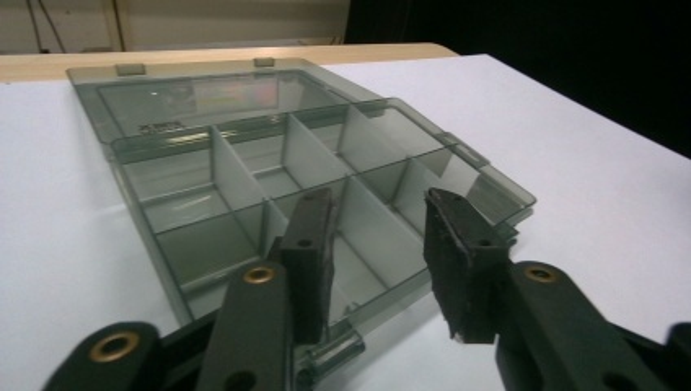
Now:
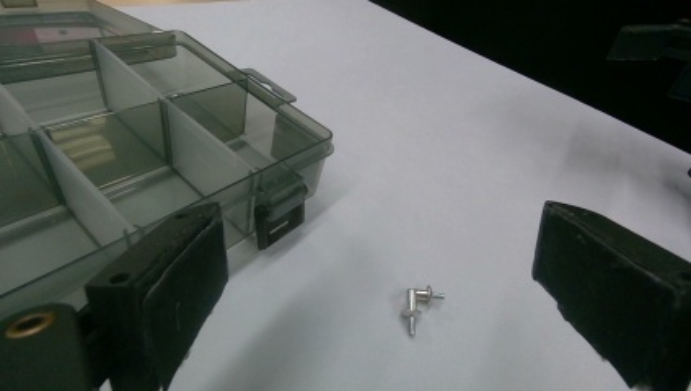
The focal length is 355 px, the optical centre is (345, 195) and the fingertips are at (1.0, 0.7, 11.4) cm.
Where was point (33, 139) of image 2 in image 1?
[345, 183]
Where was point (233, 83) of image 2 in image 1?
[445, 146]
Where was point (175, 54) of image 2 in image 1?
[382, 114]
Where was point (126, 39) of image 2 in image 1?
[363, 104]
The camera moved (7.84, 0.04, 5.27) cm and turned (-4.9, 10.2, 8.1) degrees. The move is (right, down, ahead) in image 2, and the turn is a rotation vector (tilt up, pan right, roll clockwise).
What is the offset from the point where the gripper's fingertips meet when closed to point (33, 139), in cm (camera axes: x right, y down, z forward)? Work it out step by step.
Same point in image 1: (345, 183)
Lens distortion: small
With the camera's turn undone = (345, 183) rotated by (4.9, -10.2, -8.1) degrees = (277, 157)
Disparity in x = 277 - 33 = 244 px
Pixels from centre = 277 - 345 = -68 px
Depth = (focal length × move right - pixels from centre × move ahead) / disparity = (355 × 7.84 - (-68) × 5.27) / 244 = (2783.2 - (-358.36)) / 244 = 3141.56 / 244 = 12.9 cm
Right of the camera ≈ -11.5 cm
Down from the camera ≈ -2.1 cm
Offset = (right, down, depth) - fingertips = (-11.5, -2.1, 12.9) - (1.0, 0.7, 11.4) = (-12.5, -2.8, 1.5) cm
Between the fingers? no
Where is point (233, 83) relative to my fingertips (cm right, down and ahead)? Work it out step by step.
Same point in image 1: (445, 146)
Lens distortion: small
With the camera's turn undone = (445, 146) rotated by (4.9, -10.2, -8.1) degrees = (371, 108)
Disparity in x = 371 - 233 = 138 px
Pixels from centre = 371 - 345 = 26 px
Depth = (focal length × move right - pixels from centre × move ahead) / disparity = (355 × 7.84 - 26 × 5.27) / 138 = (2783.2 - 137.02) / 138 = 2646.18 / 138 = 19.2 cm
Right of the camera = (x - centre x) × depth / focal length = (233 - 345) × 19.2 / 355 = -6.1 cm
Down from the camera = (y - centre y) × depth / focal length = (83 - 195) × 19.2 / 355 = -6.1 cm
Offset = (right, down, depth) - fingertips = (-6.1, -6.1, 19.2) - (1.0, 0.7, 11.4) = (-7.1, -6.8, 7.8) cm
Between the fingers? no
